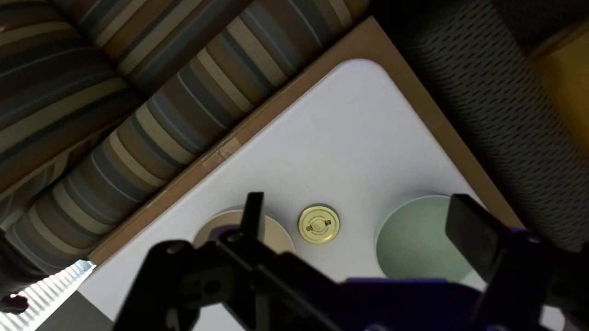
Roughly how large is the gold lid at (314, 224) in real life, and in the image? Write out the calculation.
Actual size ≈ 6.7 cm
Endpoints: (297, 224), (339, 224)
Size in pixels = 339 - 297 = 42 px
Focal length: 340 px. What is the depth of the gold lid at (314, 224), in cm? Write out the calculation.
Distance = focal length * actual size / size in pixels = 340 * 6.7 / 42 = 54.2 cm
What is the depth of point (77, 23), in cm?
70.6
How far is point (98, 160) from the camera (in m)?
0.587
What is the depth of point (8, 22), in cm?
57.3
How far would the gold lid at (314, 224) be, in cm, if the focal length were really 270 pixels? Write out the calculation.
Distance = focal length * actual size / size in pixels = 270 * 6.7 / 42 = 43.1 cm
